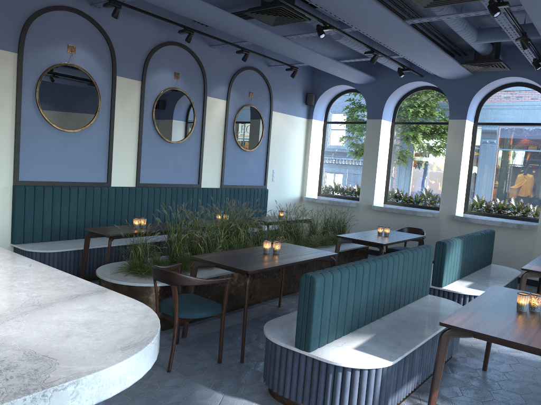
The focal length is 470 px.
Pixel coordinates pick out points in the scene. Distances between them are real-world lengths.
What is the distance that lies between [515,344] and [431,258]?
6.83 ft

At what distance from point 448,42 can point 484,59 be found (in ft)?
2.90

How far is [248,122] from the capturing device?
8.67 m

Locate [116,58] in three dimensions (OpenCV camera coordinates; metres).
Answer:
(-2.11, -1.97, 6.41)

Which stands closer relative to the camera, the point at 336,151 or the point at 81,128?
the point at 81,128

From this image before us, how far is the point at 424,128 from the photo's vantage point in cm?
915

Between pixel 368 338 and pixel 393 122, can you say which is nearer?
pixel 368 338

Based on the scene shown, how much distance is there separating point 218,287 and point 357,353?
7.01ft

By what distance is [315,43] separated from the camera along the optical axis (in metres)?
8.57

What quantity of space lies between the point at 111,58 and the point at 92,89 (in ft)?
1.76

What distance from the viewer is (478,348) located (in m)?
4.57

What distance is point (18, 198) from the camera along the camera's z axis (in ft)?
18.1

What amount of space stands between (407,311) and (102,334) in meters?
3.22

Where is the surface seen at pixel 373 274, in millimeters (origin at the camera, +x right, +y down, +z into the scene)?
(791, 555, 3607)

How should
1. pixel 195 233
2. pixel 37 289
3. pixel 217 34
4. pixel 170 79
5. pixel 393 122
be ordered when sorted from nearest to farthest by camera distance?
pixel 37 289 → pixel 195 233 → pixel 170 79 → pixel 217 34 → pixel 393 122

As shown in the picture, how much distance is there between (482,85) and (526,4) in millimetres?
3511

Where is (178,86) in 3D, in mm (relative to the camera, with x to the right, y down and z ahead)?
(-1431, -1810, 7313)

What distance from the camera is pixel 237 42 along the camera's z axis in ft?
24.1

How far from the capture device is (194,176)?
25.5 ft

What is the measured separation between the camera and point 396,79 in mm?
8966

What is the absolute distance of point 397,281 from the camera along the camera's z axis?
4.01 m

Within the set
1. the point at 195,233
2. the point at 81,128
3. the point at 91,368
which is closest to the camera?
the point at 91,368

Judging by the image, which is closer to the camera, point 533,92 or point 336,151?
point 533,92
